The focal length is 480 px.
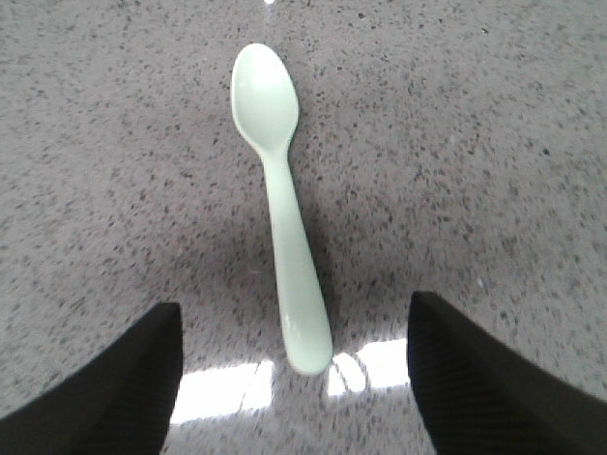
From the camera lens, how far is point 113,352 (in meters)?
0.09

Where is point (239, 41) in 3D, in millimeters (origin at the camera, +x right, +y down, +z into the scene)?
(-34, -98, 247)

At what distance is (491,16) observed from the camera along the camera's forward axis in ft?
0.82

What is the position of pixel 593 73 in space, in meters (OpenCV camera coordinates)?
(0.148, -0.079, 0.245)

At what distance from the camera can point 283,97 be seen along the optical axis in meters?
0.23

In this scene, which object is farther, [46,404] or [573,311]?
[573,311]

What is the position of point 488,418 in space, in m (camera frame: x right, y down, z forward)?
(0.030, 0.031, 0.080)

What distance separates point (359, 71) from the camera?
24.6cm

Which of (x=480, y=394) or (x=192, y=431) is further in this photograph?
(x=192, y=431)

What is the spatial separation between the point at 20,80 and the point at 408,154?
20.4 centimetres

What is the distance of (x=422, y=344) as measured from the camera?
109 mm

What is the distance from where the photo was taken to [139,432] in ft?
0.29

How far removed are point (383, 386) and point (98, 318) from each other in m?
0.14

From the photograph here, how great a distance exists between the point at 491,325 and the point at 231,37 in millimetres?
195

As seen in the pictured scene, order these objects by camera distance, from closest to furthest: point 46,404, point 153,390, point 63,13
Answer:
1. point 46,404
2. point 153,390
3. point 63,13

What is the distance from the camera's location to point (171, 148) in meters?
0.24

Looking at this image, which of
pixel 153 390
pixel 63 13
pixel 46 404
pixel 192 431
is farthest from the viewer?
pixel 63 13

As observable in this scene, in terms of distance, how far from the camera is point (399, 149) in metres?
0.24

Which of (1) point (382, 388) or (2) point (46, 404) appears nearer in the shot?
(2) point (46, 404)

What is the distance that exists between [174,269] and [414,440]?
13.9 cm

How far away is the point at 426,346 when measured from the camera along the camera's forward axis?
4.20 inches

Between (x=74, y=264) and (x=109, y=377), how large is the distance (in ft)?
0.57
